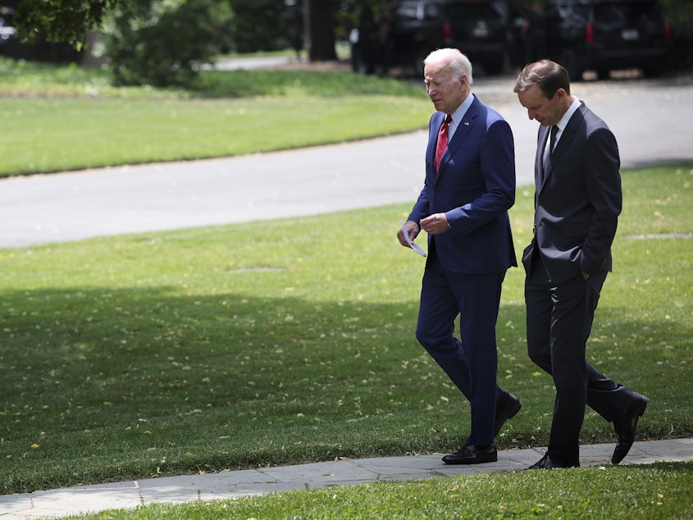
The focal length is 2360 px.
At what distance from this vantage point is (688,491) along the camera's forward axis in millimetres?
9469

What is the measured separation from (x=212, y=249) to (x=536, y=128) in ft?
62.7

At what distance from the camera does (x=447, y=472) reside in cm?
1141

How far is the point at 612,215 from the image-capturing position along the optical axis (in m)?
10.4

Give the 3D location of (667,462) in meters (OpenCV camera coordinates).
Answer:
(1.48, 0.93, 10.87)

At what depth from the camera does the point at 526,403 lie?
46.4 feet

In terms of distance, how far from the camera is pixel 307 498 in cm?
984

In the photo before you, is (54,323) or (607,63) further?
(607,63)

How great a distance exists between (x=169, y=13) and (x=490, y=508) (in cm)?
5139

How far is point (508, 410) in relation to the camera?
1210cm

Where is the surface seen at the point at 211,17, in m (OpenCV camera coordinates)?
(-3.53, -6.31, 61.53)

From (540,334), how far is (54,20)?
29.2ft

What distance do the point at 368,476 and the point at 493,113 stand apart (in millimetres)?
1894

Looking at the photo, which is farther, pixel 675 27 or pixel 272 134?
pixel 675 27

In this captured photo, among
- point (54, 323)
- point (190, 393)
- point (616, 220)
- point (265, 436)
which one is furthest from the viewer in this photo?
point (54, 323)

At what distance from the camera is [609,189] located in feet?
34.4

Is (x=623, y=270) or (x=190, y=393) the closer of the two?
(x=190, y=393)

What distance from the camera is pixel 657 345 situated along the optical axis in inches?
658

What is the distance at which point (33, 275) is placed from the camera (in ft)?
79.2

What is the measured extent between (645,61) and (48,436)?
155 ft

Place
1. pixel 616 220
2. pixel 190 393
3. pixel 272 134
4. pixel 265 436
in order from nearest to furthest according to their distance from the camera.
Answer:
1. pixel 616 220
2. pixel 265 436
3. pixel 190 393
4. pixel 272 134

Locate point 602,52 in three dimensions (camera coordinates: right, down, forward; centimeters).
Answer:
(632, -512, 5834)

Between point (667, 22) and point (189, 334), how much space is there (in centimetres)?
4093
